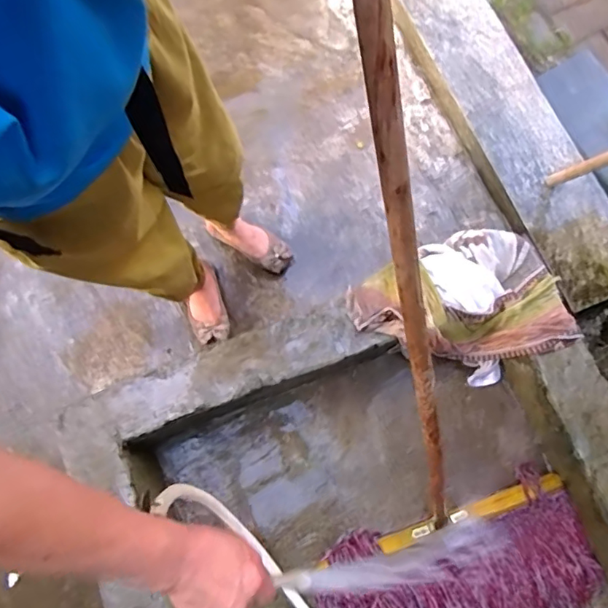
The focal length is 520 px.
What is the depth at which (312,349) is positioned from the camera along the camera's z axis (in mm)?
1043

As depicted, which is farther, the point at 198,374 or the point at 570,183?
the point at 570,183

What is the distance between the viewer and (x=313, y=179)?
1.333 metres

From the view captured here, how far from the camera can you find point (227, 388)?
102.0cm

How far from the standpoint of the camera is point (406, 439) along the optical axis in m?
1.166

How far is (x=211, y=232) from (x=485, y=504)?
0.867 metres

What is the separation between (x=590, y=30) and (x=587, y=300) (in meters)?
0.880

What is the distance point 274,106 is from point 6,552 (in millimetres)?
1277

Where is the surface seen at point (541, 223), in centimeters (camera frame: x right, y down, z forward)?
(53.2, -18.1, 115.7)

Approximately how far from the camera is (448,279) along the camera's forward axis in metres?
1.034

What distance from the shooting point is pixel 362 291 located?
1077 millimetres

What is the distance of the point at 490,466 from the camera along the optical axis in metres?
1.121

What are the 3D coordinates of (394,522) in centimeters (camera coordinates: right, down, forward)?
(19.6, 47.5, 112.2)

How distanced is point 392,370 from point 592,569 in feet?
1.861

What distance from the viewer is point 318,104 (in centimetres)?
136.4

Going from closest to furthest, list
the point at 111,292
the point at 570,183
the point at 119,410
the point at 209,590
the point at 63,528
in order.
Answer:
1. the point at 63,528
2. the point at 209,590
3. the point at 119,410
4. the point at 570,183
5. the point at 111,292

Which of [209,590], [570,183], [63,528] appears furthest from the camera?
[570,183]

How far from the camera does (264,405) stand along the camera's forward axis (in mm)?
1178

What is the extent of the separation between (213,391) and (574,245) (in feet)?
2.735

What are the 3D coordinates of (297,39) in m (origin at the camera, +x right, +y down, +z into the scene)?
(-0.017, -0.738, 1.437)

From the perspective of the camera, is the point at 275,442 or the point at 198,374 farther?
the point at 275,442

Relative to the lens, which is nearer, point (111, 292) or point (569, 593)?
point (569, 593)

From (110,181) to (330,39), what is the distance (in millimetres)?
1095
